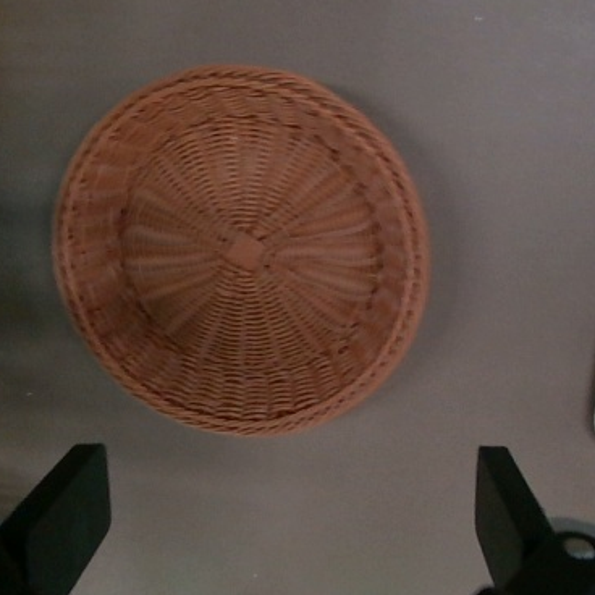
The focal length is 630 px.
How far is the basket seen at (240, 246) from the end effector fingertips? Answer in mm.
approximately 374mm

